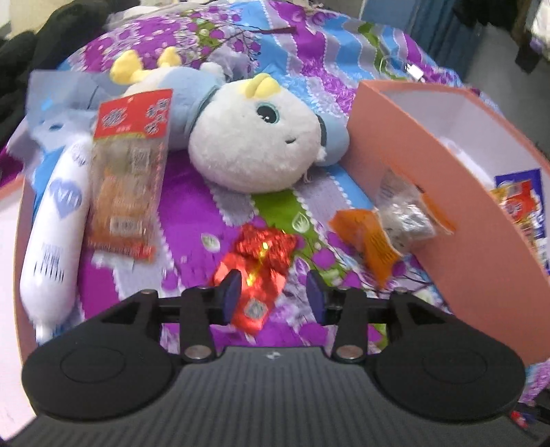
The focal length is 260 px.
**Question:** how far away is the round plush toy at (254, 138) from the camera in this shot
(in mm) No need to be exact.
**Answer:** 213

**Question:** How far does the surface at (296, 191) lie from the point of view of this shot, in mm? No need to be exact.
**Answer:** 286

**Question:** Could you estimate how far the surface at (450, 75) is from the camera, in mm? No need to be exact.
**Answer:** 624

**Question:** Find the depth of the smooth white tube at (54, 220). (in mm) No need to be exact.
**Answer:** 175

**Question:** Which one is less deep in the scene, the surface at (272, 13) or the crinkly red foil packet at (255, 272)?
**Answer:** crinkly red foil packet at (255, 272)

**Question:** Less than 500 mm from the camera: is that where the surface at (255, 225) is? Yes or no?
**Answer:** Yes

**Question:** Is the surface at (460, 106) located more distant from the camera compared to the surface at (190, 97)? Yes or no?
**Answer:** Yes

